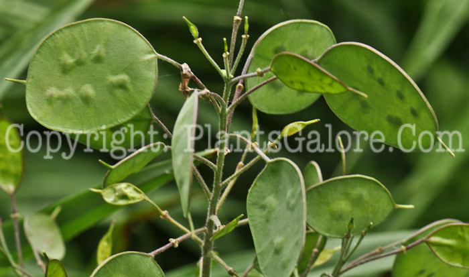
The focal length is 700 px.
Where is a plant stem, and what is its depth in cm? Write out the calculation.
Location: (214, 190)
Edges: (204, 275), (226, 84)
Apparent size = sqrt((226 - 204)^2 + (275 - 84)^2) = 192 px
Physical size: about 5.5 cm
Depth = focal length * physical size / apparent size = 700 * 5.5 / 192 = 20.1 cm
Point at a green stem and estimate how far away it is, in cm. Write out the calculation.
Location: (380, 256)
Edges: (333, 275), (425, 240)
Apparent size = sqrt((425 - 333)^2 + (275 - 240)^2) = 98 px
Physical size: about 3.0 cm
Depth = focal length * physical size / apparent size = 700 * 3.0 / 98 = 21.4 cm
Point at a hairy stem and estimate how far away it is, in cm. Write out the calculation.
Location: (17, 230)
Edges: (12, 194), (22, 268)
Apparent size = sqrt((22 - 12)^2 + (268 - 194)^2) = 75 px
Physical size: about 2.7 cm
Depth = focal length * physical size / apparent size = 700 * 2.7 / 75 = 25.2 cm
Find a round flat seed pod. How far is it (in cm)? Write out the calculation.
Location: (90, 76)
Edges: (26, 102), (153, 51)
Apparent size = sqrt((153 - 26)^2 + (102 - 51)^2) = 137 px
Physical size: about 3.7 cm
Depth = focal length * physical size / apparent size = 700 * 3.7 / 137 = 18.9 cm
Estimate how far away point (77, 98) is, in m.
0.188
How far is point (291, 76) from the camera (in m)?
0.180
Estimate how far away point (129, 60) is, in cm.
18.7
